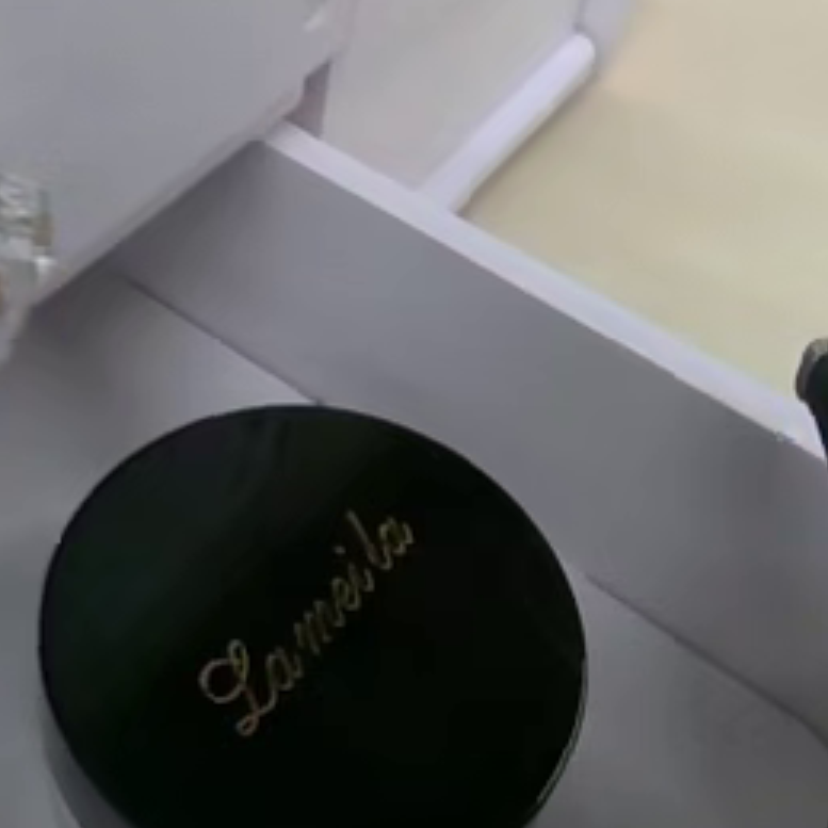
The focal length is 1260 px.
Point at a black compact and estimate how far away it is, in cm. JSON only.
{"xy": [311, 679], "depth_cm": 10.3}
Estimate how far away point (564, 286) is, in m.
0.14
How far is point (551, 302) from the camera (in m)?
0.14
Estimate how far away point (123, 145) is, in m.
0.11
